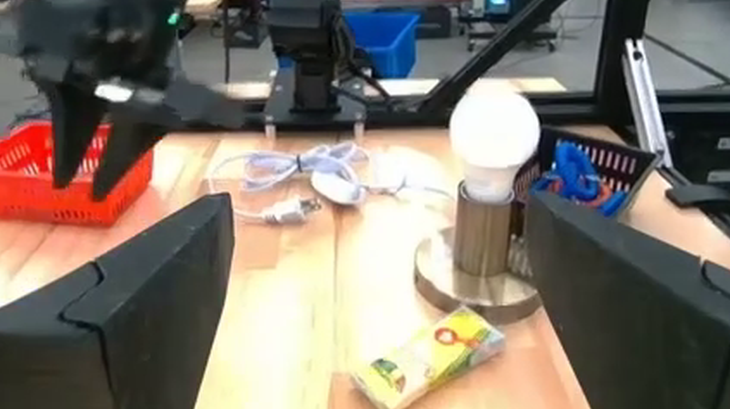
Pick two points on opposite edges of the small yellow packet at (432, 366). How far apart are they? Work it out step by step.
Physical size ≈ 3.2 cm
Endpoints: (414, 335), (443, 383)
Apparent size = √((443 - 414)² + (383 - 335)²) = 56 px
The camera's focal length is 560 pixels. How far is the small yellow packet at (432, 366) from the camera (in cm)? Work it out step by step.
Distance = focal length · physical size / apparent size = 560 · 3.2 / 56 = 32.0 cm
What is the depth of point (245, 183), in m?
0.567
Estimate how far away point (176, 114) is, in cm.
34.7
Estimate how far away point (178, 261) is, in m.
0.079
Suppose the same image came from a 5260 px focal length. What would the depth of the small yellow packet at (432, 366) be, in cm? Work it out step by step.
Distance = focal length · physical size / apparent size = 5260 · 3.2 / 56 = 300.6 cm
